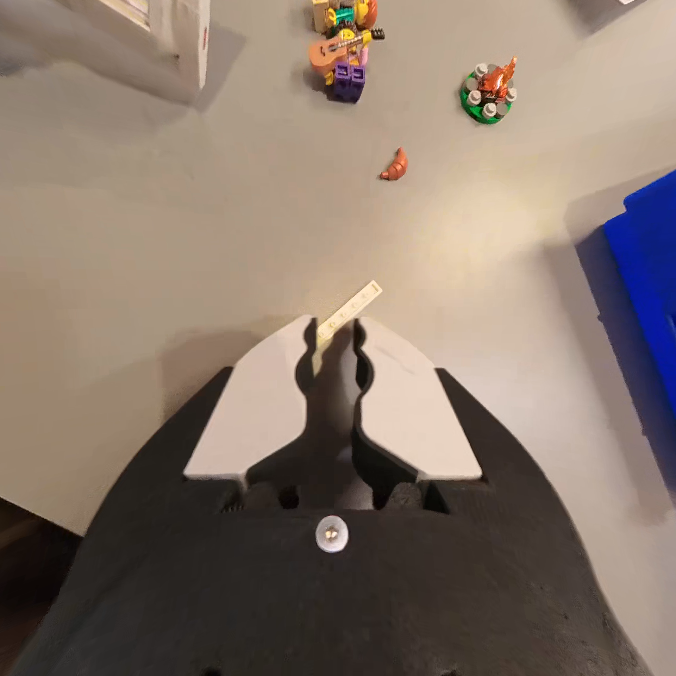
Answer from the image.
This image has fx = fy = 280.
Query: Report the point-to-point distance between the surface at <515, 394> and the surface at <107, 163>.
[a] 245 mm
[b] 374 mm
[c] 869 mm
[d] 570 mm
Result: a
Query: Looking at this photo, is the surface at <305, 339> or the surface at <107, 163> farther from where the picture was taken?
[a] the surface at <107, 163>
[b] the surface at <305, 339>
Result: a
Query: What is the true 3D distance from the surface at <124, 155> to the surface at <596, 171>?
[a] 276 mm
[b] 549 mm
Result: a
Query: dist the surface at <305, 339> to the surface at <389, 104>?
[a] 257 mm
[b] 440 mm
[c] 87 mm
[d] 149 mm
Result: d
